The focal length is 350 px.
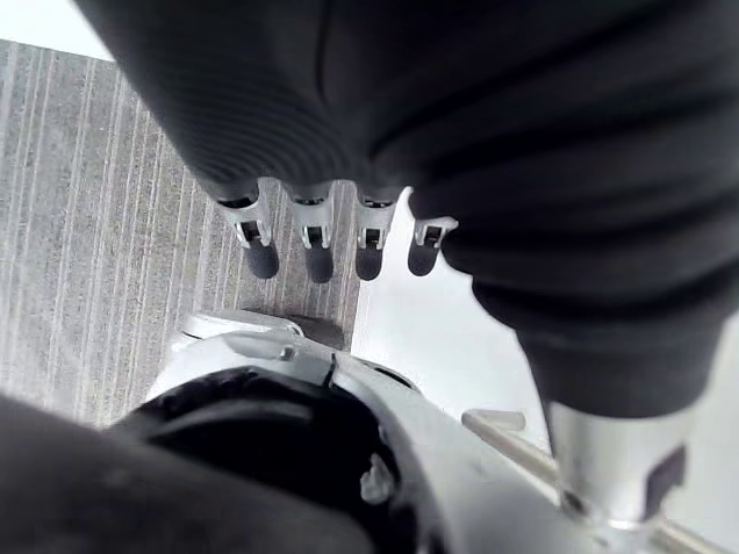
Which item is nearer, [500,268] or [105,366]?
[500,268]

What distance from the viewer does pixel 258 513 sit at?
2.43 inches

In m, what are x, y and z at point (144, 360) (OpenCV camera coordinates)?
(-0.360, 0.134, 0.574)

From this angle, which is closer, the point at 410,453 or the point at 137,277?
the point at 410,453

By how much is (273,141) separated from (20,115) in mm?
711

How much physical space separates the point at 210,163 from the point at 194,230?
55.9 centimetres

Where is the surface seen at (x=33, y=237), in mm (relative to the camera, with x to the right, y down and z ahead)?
(-503, -59, 543)

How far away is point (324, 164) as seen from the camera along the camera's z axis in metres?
0.084

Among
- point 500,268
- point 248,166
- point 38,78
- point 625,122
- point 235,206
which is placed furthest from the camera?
point 38,78

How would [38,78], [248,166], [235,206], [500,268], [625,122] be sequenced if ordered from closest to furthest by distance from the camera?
[625,122] < [500,268] < [248,166] < [235,206] < [38,78]

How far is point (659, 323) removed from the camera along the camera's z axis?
5.6cm

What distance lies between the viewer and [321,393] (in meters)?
0.113

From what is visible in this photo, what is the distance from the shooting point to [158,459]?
85 millimetres

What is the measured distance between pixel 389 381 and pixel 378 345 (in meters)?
0.408

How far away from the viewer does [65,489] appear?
7.0 centimetres

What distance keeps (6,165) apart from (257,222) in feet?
2.122

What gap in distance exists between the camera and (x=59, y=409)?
0.549 meters

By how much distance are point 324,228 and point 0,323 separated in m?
0.655

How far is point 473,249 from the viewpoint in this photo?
0.069 m

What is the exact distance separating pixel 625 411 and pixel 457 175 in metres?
0.055

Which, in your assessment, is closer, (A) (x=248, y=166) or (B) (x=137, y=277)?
(A) (x=248, y=166)

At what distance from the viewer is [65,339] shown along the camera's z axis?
55.1cm

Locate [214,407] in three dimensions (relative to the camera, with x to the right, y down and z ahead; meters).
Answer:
(-0.050, 0.042, 0.115)
